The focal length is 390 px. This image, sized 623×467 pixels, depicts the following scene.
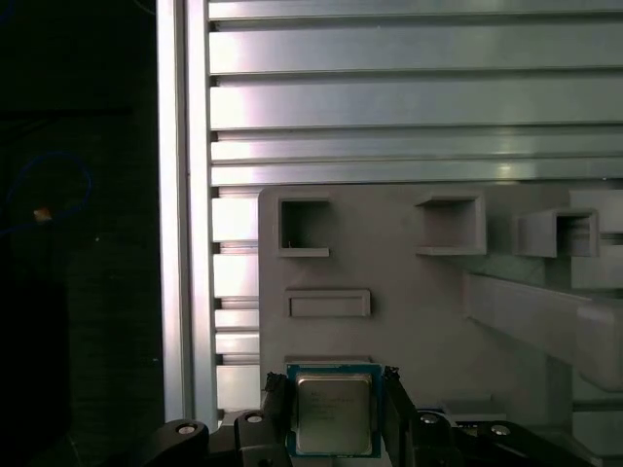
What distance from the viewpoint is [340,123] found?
0.274m

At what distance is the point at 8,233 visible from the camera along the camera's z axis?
3.692ft

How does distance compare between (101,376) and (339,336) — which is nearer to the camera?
(339,336)

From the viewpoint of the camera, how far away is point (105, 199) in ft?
3.692

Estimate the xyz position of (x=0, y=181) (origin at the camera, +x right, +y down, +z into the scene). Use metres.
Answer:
(-0.921, -0.168, 1.125)

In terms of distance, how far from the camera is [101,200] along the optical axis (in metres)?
1.126

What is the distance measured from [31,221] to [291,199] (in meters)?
1.210

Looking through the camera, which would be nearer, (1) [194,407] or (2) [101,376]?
(1) [194,407]

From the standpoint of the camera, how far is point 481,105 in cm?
27.3

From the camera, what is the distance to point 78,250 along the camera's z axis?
1124 mm

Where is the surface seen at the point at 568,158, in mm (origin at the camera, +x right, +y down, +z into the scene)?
(184, -58, 274)

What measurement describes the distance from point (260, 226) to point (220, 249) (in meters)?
0.036

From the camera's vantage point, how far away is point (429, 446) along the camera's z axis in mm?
94

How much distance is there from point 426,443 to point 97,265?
4.005 feet

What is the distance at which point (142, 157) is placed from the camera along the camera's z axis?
1.124 m

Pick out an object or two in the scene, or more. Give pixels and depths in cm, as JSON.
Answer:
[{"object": "cpu", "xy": [333, 421], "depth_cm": 14.5}, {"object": "slatted metal table", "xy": [409, 108], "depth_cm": 27.3}]

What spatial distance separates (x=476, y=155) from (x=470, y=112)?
3.1 centimetres

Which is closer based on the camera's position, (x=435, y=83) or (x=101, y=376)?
(x=435, y=83)
